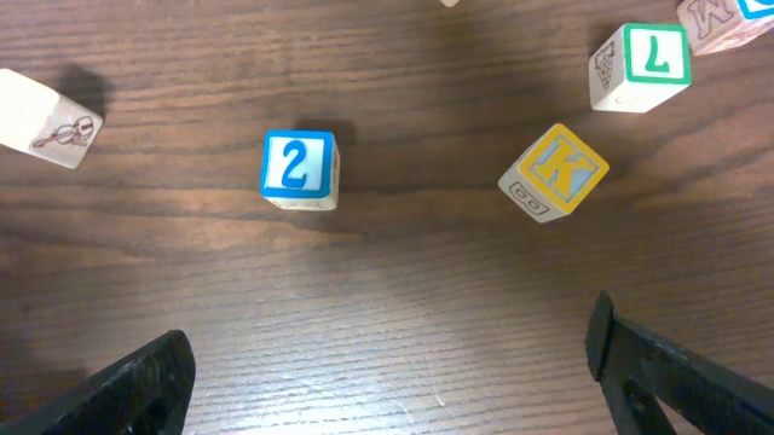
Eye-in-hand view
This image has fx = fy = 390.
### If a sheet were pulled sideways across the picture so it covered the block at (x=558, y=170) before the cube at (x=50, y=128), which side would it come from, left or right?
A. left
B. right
B

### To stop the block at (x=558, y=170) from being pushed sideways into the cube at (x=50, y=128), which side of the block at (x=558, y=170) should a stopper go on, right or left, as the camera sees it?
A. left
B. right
A

